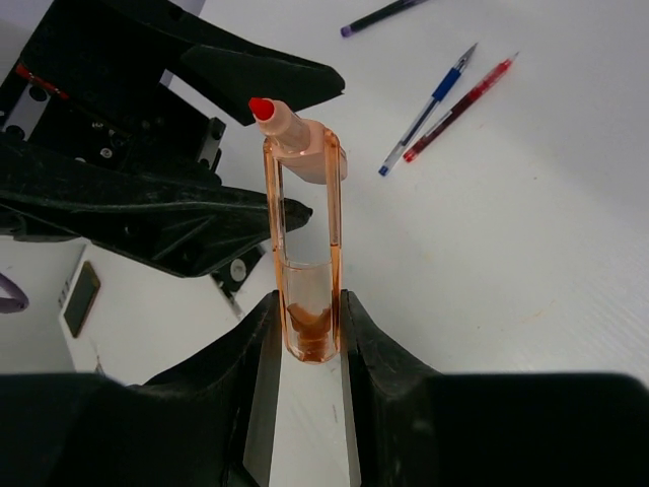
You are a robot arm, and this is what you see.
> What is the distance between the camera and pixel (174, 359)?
Maybe 62.8 centimeters.
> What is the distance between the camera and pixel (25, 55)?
Maybe 16.2 centimeters.
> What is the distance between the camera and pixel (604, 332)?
Maybe 28.0 centimeters.
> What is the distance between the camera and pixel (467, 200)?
Maybe 34.2 centimeters.
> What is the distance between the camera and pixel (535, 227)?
Maybe 30.9 centimeters.
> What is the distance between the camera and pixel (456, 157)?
Maybe 34.9 centimeters.
